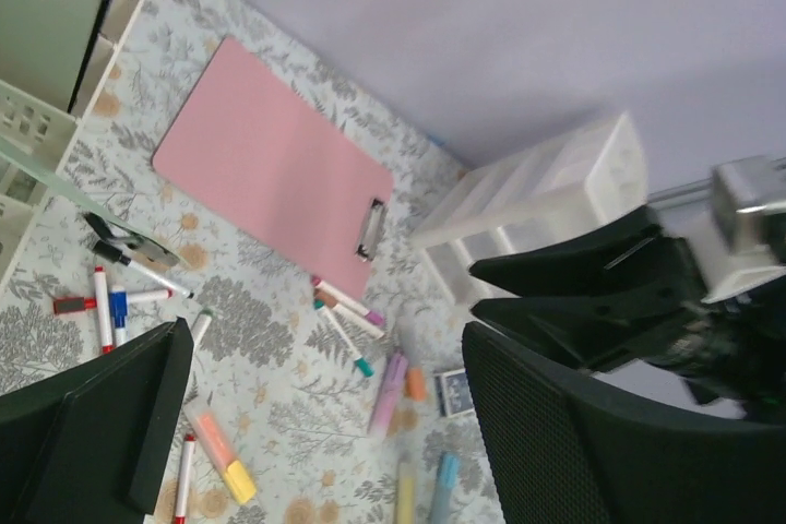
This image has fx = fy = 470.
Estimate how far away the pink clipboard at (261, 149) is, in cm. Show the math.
Physical span: about 28.0 cm
Opposite edges: (186, 101), (366, 217)
Apparent span = sqrt((366 - 186)^2 + (217 - 101)^2) = 214 px
Depth = focal length * physical span / apparent span = 470 * 28.0 / 214 = 61.5 cm
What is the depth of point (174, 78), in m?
0.53
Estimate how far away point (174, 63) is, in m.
0.53
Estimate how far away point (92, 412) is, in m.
0.09
